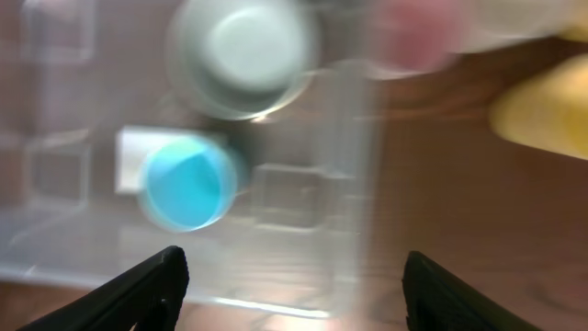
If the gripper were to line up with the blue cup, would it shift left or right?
left

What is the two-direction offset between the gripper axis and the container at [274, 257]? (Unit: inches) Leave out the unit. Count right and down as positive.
-0.8, 6.5

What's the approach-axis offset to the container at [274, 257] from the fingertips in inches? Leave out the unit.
7.6

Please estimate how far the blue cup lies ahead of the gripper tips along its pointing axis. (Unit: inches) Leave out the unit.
6.6

